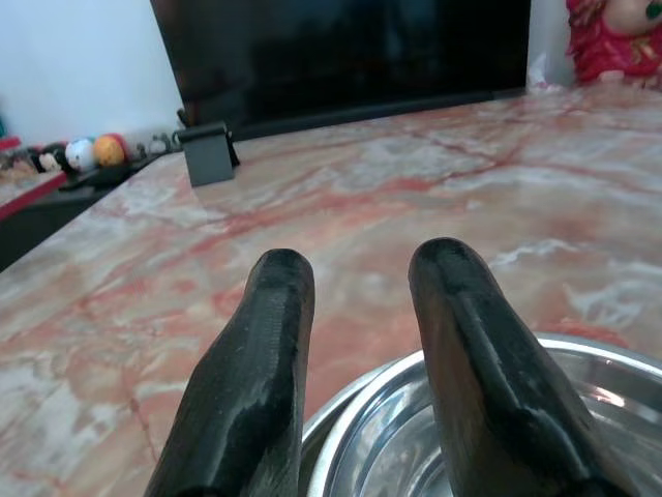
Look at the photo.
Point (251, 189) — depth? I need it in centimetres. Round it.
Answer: I'd estimate 56 centimetres.
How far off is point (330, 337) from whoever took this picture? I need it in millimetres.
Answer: That's 278 millimetres.
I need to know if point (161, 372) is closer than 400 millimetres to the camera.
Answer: Yes.
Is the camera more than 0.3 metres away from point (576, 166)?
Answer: Yes.
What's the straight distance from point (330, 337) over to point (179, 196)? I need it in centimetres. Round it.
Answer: Roughly 40 centimetres in a straight line.
